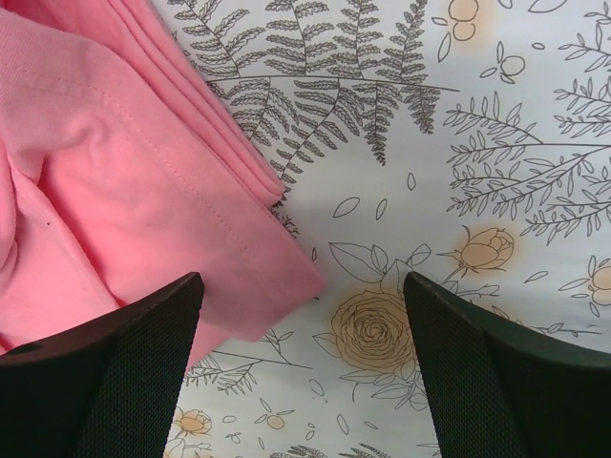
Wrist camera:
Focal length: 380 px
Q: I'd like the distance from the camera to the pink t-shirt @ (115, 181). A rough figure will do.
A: Its depth is about 15 cm.
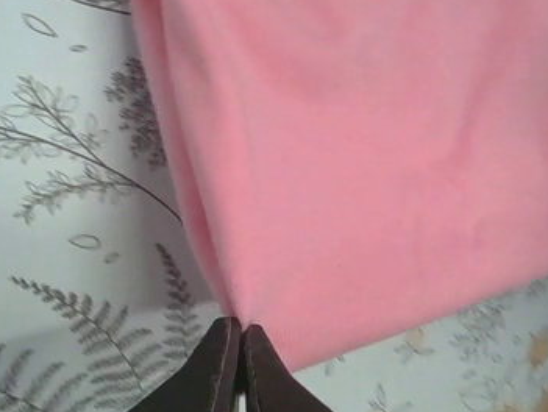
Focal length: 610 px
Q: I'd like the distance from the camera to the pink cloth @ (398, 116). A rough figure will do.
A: Its depth is about 22 cm.
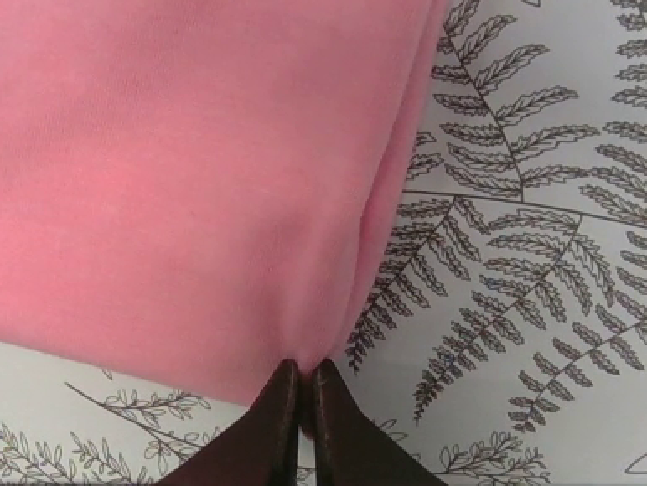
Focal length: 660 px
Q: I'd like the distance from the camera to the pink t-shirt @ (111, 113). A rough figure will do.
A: Its depth is about 14 cm.
